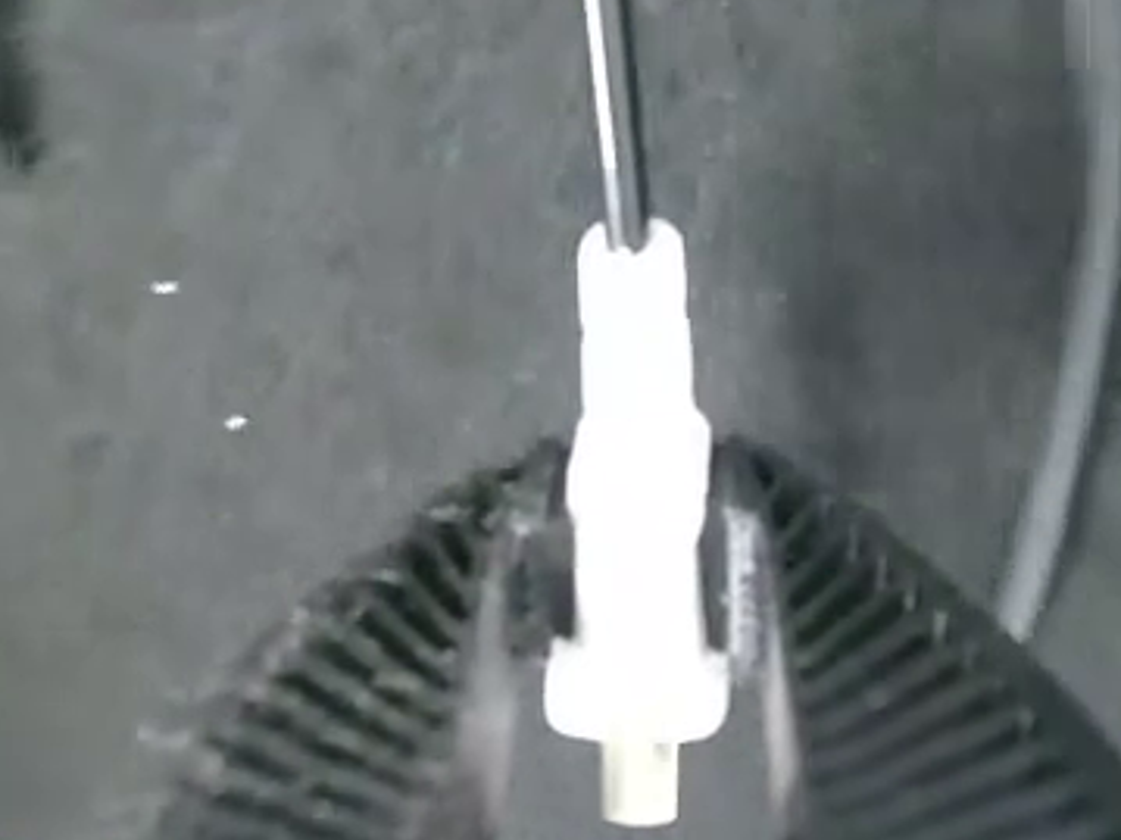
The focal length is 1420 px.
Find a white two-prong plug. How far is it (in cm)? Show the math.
Position in the image: (632, 491)
Edges: (628, 826), (671, 225)
Apparent span = sqrt((671 - 628)^2 + (826 - 225)^2) = 603 px
Physical span: about 5.3 cm
Distance from the camera = focal length * physical span / apparent span = 1420 * 5.3 / 603 = 12.5 cm
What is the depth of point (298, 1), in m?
0.129
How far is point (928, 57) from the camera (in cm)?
12.8
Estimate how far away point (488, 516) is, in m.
0.120
